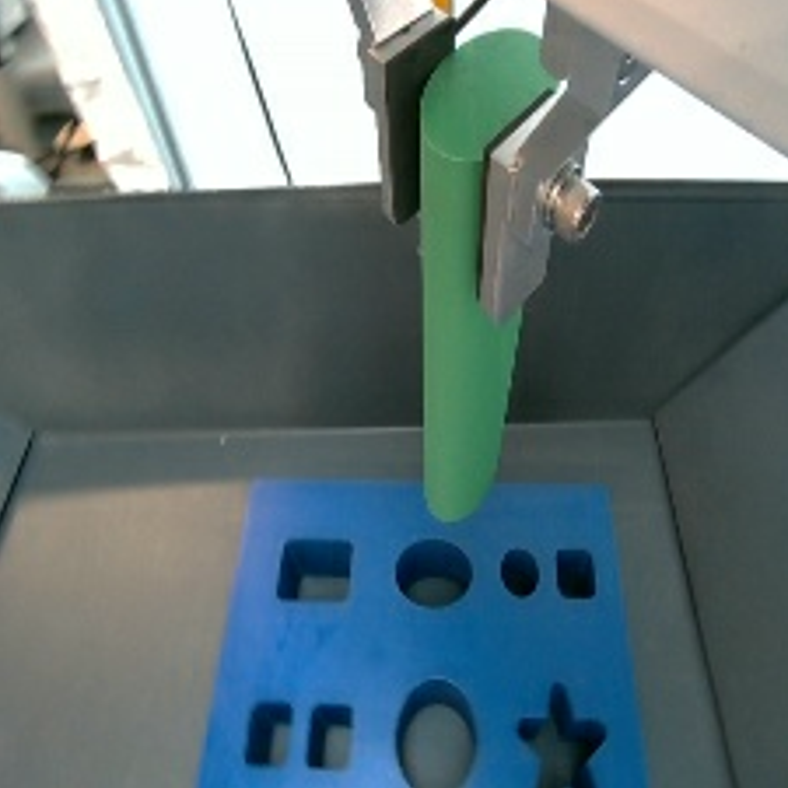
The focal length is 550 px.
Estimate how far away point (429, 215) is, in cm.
13.9
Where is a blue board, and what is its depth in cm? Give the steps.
Position in the image: (334, 639)
Opposite edges: (225, 635), (625, 635)
Span in pixels = 625 - 225 = 400 px
Real span ≈ 22.8 cm
Distance = focal length * real span / span in pixels = 550 * 22.8 / 400 = 31.4 cm
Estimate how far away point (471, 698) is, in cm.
29.4
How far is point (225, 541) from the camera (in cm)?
38.9
